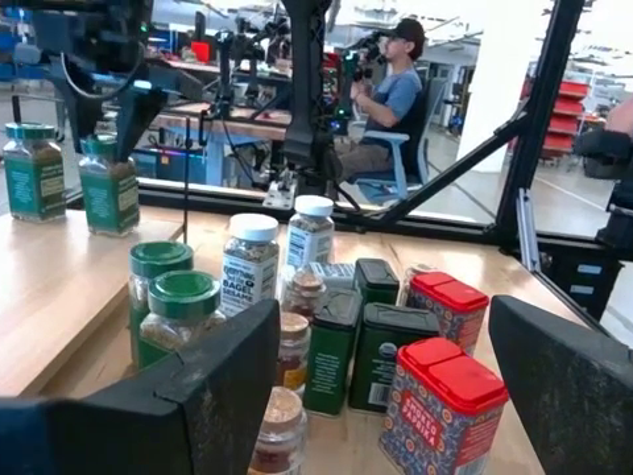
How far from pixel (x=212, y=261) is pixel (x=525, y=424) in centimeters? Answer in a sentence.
The distance separating pixel (x=525, y=424) and pixel (x=212, y=261) is roughly 51.4 centimeters.

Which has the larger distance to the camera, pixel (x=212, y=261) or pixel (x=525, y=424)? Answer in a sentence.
Seen from the camera, of pixel (x=212, y=261) and pixel (x=525, y=424) the further one is pixel (x=212, y=261).

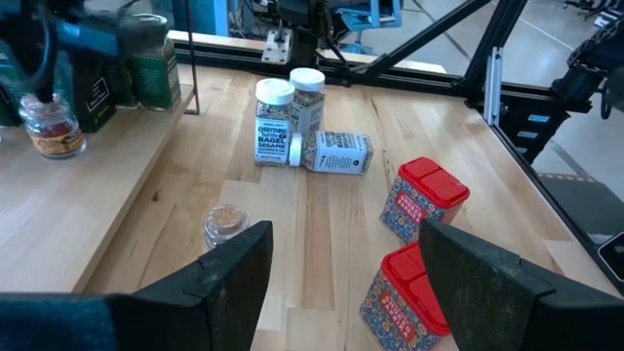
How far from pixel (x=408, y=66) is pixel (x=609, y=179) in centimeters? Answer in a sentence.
The distance separating pixel (x=609, y=179) and pixel (x=408, y=66) is roughly 205.7 centimeters.

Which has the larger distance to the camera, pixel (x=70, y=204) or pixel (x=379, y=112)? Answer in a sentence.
Seen from the camera, of pixel (x=70, y=204) and pixel (x=379, y=112) the further one is pixel (x=379, y=112).

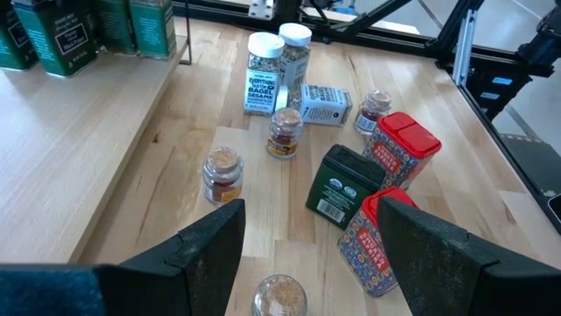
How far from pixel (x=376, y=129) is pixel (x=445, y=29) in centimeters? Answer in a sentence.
The distance separating pixel (x=445, y=29) and pixel (x=376, y=129) is roughly 45.2 centimeters.

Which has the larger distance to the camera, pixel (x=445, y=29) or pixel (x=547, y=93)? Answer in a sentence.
Seen from the camera, of pixel (x=445, y=29) and pixel (x=547, y=93) the further one is pixel (x=547, y=93).

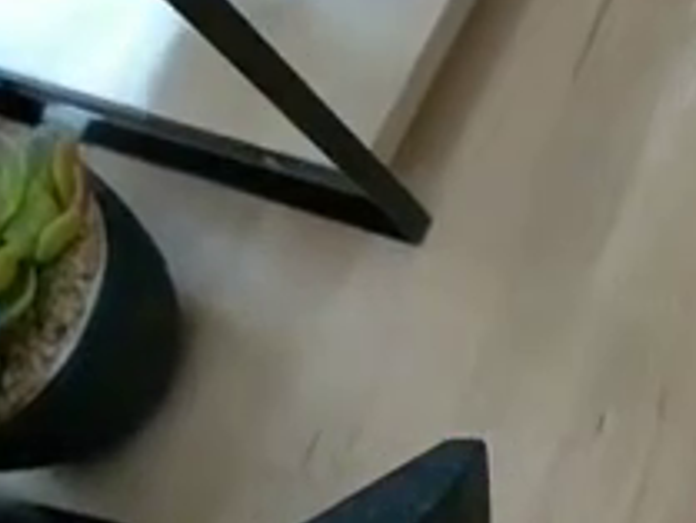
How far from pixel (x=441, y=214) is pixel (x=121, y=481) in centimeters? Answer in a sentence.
The distance separating pixel (x=121, y=481) and pixel (x=441, y=214) is roughly 13.4 centimeters.

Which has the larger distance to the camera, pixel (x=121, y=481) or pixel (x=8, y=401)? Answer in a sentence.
Seen from the camera, of pixel (x=121, y=481) and pixel (x=8, y=401) the further one is pixel (x=121, y=481).

